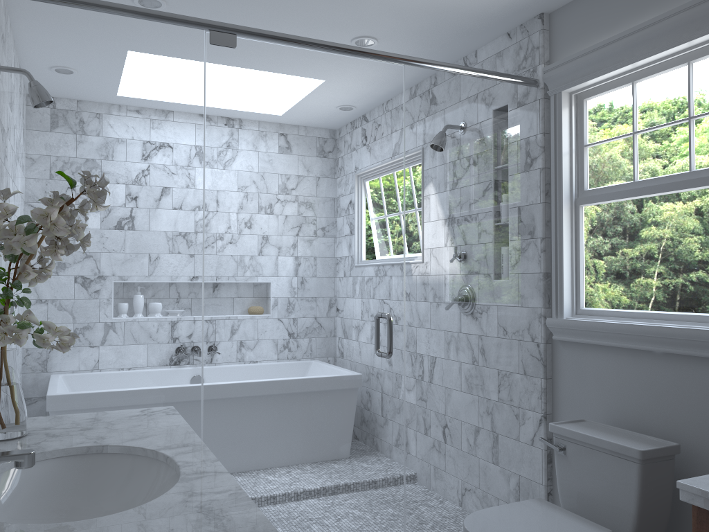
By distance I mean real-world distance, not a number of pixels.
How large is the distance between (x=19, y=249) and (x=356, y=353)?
4.78 m

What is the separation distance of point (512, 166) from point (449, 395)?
2497mm

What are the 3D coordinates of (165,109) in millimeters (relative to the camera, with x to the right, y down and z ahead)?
(-2161, -1789, 7006)

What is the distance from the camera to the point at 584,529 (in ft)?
6.77

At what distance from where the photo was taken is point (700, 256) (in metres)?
12.9

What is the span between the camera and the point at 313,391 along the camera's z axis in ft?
17.8

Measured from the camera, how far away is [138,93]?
6835 millimetres

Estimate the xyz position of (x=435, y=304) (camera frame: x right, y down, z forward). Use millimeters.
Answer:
(767, 362, 5786)

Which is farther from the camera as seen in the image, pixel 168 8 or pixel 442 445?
pixel 442 445

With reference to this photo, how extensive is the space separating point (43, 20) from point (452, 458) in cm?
566

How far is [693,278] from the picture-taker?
12932mm

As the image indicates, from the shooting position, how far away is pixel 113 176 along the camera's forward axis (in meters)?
6.55

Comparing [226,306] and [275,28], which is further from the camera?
[226,306]

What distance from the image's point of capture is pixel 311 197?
712 centimetres

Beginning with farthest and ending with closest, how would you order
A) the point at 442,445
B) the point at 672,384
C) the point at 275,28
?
the point at 442,445, the point at 275,28, the point at 672,384

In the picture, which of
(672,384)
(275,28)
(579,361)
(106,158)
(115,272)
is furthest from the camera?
(106,158)

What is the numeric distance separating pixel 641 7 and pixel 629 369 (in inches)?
56.1

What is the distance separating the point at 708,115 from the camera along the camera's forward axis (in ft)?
7.31

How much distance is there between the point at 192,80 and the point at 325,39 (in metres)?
4.38

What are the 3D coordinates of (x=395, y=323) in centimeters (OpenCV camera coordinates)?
(39, 55, 595)

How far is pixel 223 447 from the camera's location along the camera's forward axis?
5011 mm

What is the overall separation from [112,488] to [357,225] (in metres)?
5.48

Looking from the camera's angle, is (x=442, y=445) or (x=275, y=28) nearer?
(x=275, y=28)
